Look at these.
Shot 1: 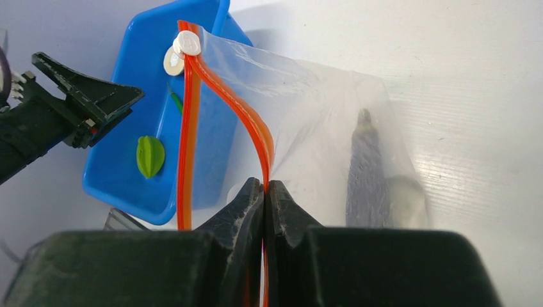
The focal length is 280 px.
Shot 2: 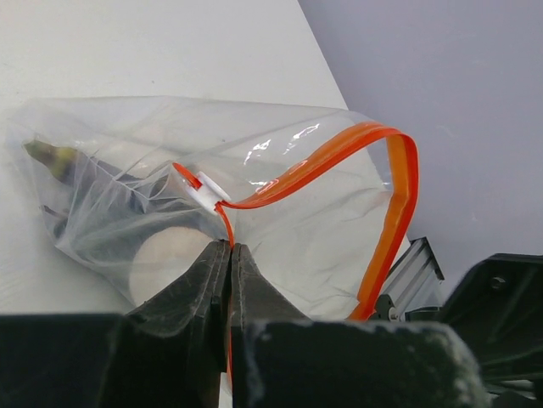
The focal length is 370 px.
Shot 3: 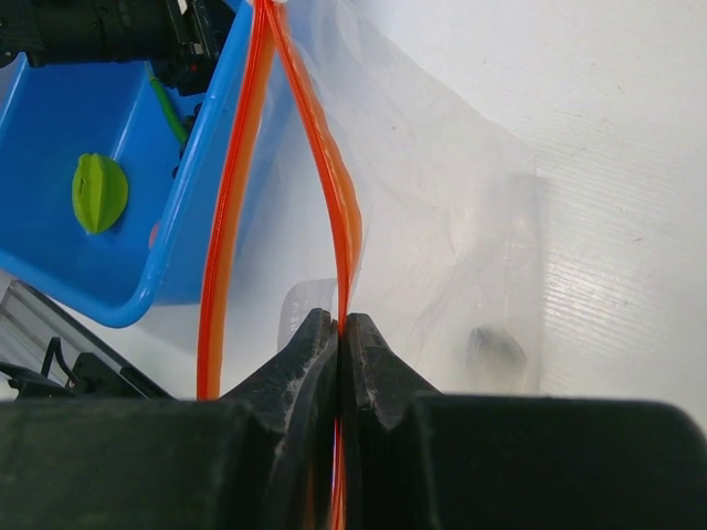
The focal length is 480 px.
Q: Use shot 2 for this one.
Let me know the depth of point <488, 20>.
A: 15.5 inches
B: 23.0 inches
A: B
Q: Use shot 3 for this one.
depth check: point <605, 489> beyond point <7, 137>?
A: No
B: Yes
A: A
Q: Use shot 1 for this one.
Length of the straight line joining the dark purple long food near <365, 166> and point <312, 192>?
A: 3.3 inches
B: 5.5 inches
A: A
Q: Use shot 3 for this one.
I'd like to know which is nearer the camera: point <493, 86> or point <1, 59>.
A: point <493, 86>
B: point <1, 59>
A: B
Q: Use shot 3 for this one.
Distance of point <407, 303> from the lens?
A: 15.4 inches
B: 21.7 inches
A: A
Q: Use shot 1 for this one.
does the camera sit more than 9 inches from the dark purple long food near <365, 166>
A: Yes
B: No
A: A
